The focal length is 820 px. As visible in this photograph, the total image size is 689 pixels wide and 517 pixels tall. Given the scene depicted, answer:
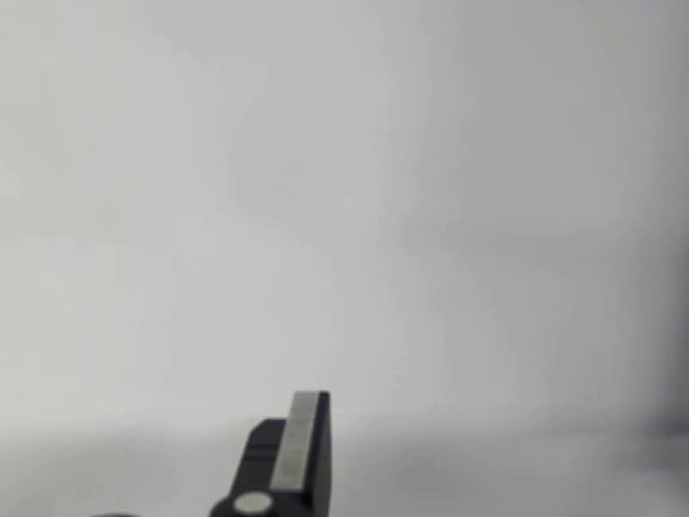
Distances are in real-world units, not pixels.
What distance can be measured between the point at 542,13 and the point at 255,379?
0.098 meters

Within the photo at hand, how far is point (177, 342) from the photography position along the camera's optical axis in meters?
0.176

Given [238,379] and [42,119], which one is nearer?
[42,119]

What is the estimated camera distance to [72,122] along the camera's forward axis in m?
0.158

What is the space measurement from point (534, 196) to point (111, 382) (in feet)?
0.328

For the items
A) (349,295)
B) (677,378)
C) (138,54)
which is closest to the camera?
(138,54)

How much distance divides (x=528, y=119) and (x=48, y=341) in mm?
110

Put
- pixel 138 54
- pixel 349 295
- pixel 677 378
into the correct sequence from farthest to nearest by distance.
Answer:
pixel 677 378
pixel 349 295
pixel 138 54

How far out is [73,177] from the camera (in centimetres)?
16.1

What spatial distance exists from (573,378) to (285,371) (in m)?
0.072

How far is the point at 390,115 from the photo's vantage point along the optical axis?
0.169 m

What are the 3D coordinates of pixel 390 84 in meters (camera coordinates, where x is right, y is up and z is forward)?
(0.010, 0.035, 0.167)

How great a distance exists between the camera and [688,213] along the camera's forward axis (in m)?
0.190

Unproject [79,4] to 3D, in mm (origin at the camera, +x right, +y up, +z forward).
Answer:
(-47, 45, 152)

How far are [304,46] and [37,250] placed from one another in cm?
6.5

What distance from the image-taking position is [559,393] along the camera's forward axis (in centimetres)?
20.0

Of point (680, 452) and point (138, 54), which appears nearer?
point (138, 54)

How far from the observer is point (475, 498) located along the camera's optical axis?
20.6 cm

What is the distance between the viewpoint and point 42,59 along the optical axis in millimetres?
153

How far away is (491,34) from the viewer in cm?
16.7

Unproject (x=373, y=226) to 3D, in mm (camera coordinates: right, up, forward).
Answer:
(7, 7, 176)

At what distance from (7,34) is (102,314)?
2.17 inches
